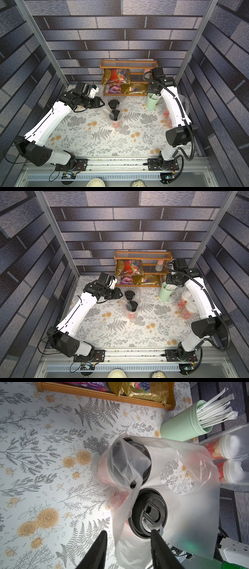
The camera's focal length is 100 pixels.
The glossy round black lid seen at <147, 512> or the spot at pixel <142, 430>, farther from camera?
The spot at pixel <142, 430>.
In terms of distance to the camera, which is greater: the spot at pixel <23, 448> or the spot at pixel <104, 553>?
The spot at pixel <23, 448>.
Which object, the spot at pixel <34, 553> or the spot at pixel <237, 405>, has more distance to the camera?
The spot at pixel <237, 405>.
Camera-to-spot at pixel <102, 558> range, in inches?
3.2 in.
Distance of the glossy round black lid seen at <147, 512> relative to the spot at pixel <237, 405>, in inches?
27.4 in.
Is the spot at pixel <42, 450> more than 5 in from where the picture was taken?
Yes.
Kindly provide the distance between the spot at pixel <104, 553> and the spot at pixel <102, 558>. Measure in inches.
0.2 in.
